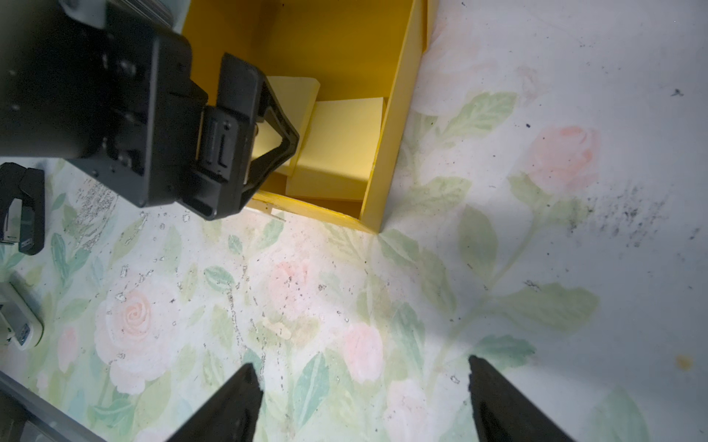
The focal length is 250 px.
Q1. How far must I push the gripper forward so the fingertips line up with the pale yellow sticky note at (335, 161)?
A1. Looks like 14.1 cm.

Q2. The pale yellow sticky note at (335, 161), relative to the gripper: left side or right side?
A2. The answer is left.

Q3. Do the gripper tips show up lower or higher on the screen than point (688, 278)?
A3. The gripper tips are lower in the image.

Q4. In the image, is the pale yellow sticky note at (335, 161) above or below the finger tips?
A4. The pale yellow sticky note at (335, 161) appears above the finger tips in the image.

